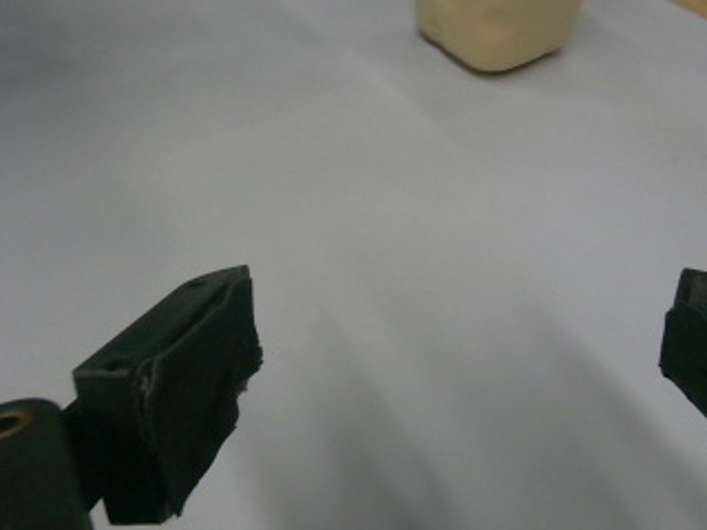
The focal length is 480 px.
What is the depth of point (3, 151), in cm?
23.0
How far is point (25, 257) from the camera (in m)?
0.20
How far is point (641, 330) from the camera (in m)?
0.19
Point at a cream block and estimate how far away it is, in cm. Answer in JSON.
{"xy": [498, 34], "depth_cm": 26.8}
